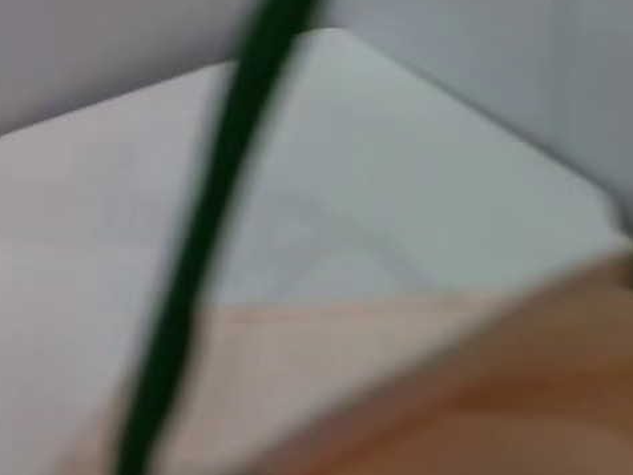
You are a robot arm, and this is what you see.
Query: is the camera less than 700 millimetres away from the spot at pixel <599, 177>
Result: Yes
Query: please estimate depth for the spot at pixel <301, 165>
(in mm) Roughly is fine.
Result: Around 598 millimetres
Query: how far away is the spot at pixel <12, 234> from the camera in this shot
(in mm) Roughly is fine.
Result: Around 598 millimetres
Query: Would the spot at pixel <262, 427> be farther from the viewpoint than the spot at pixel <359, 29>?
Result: No
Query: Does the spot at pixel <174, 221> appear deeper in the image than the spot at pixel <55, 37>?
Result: No
